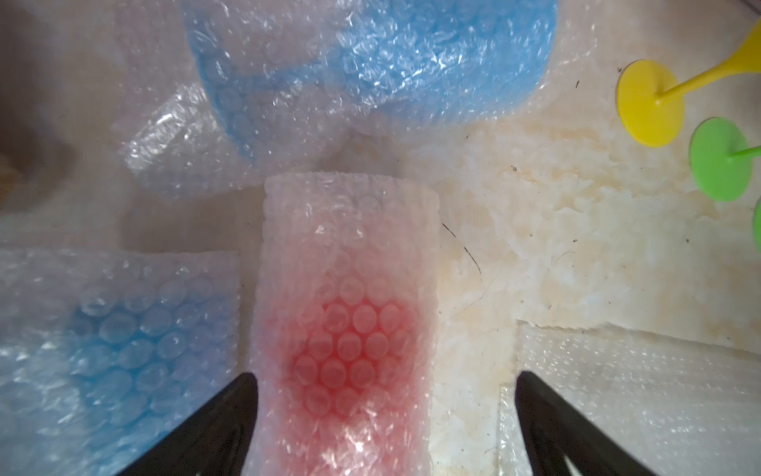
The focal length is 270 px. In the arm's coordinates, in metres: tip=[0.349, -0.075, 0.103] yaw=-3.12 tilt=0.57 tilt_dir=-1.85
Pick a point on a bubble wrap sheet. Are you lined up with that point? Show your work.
Bubble wrap sheet: at (670, 394)
Going straight down, the gripper lands at: (381, 378)
Offset right in the image ≈ 0.271 m
Offset up in the image ≈ -0.068 m
Image right, in the arm's axes = (cos(yaw), sin(yaw)) = (cos(-3.12), sin(-3.12)) = (-1.000, -0.022)
Image up, in the arm's axes = (-sin(yaw), cos(yaw)) = (0.022, -1.000)
Move = offset right × image right + offset up × image up = 0.271 × (-1.000, -0.022) + (-0.068) × (0.022, -1.000) = (-0.272, 0.062) m
Target = tip + move = (0.349, -0.075) + (-0.272, 0.062) = (0.077, -0.013) m
Distance to move = √((-0.272)² + 0.062²) = 0.279 m
Lined up (within 0.02 m)? 0.279 ≥ 0.02, so no
